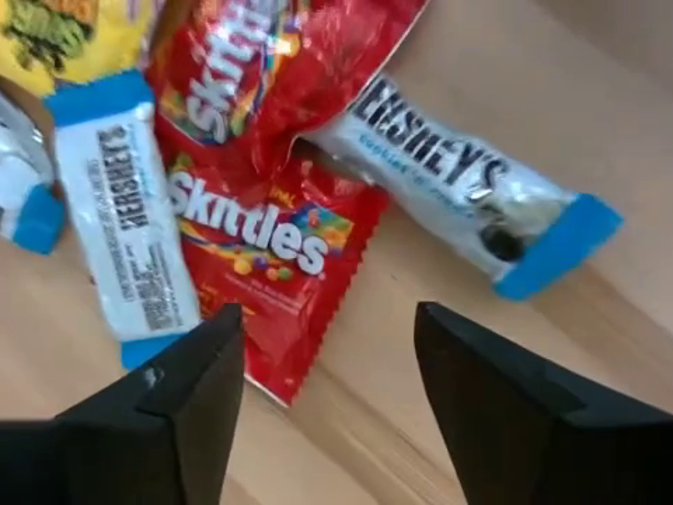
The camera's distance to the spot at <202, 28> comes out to 4.8 inches.
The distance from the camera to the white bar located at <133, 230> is 5.3 inches.
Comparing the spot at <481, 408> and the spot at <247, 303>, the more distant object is the spot at <247, 303>.
